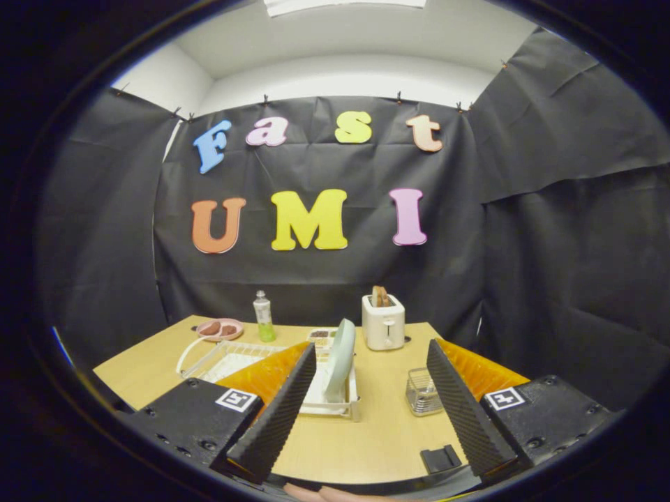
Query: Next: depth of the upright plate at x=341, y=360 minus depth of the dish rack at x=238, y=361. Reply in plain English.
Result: -18.5 cm.
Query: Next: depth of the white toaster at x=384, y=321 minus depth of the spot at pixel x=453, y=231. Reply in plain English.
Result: -33.5 cm.
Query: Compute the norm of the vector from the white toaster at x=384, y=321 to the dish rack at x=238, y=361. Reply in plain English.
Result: Somewhere around 47.1 cm.
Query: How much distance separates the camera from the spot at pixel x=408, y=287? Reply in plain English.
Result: Depth: 99.9 cm.
